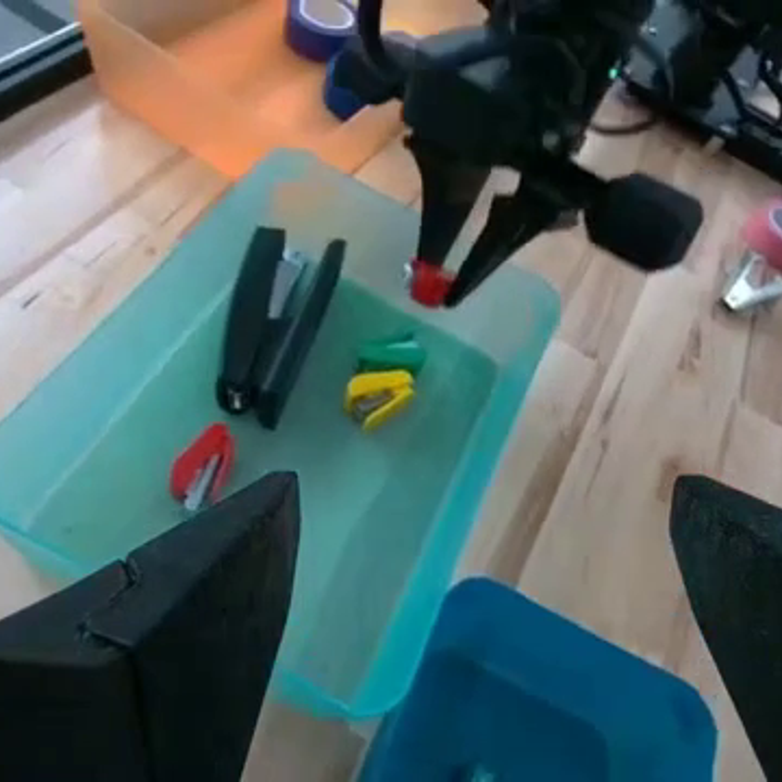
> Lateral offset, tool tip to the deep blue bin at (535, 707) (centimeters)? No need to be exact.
Right 4 centimeters.
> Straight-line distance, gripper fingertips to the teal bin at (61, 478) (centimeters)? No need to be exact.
About 29 centimeters.
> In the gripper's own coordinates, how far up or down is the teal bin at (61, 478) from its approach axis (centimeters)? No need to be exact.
Down 9 centimeters.
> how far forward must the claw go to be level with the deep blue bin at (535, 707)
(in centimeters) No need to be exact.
About 17 centimeters.
